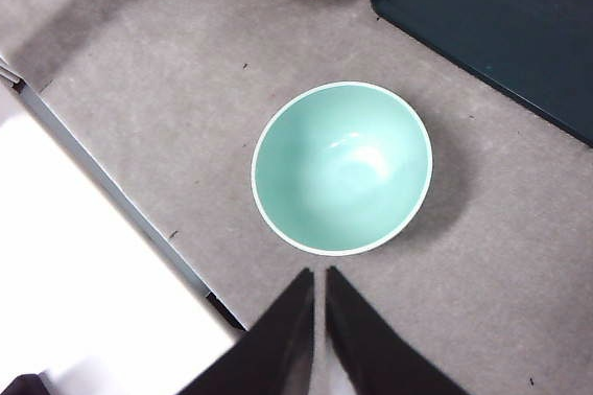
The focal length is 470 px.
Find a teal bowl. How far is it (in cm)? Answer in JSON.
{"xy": [341, 167], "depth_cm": 35.8}
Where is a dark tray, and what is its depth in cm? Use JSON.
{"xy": [528, 25], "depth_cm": 36.0}
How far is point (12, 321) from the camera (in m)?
0.390
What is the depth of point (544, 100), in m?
0.338
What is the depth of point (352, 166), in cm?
35.7
